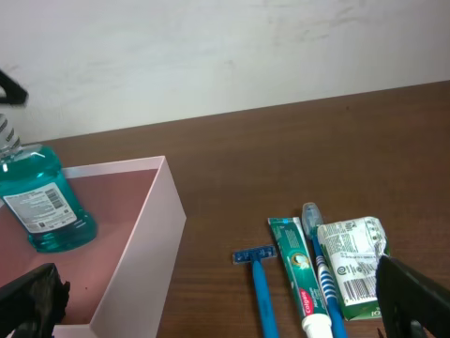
What left-right and up-down translation of the end effector aligns it with the toothpaste tube located at [316, 323], leaving depth alone? (in cm) A rough figure will do. Spell it out.
right by eight centimetres; down by twelve centimetres
How far the fingers are from the blue razor located at [251, 256]? (in cm) A rough figure will do. Spell it out.
twenty-one centimetres
Does reaching the teal bottle mean moving the hand left or right?
left
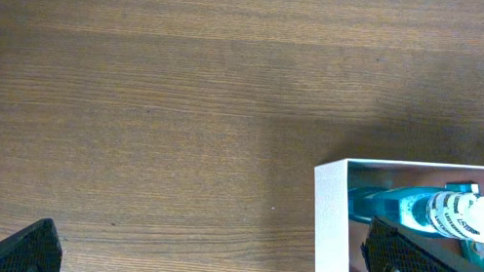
How far the fingers are from the bottle? (in cm) A rough figure will do. Spell it out.
twenty centimetres
